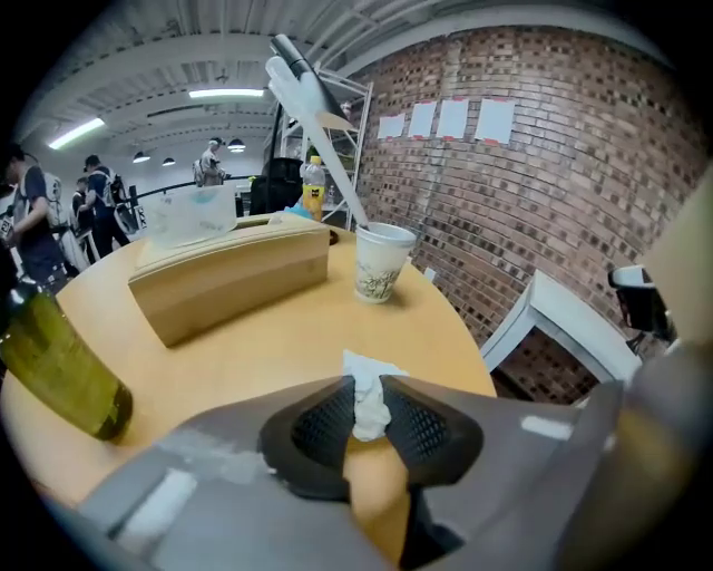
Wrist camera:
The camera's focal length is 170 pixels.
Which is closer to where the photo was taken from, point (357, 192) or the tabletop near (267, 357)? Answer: The tabletop near (267, 357)
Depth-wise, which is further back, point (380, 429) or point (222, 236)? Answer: Point (222, 236)
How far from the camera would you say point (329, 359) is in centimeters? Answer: 15.0 cm
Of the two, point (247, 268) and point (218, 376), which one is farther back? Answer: Point (247, 268)
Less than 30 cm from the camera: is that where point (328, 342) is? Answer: Yes
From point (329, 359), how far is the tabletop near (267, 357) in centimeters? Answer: 5.7 cm
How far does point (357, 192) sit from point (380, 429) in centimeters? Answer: 204.6 cm
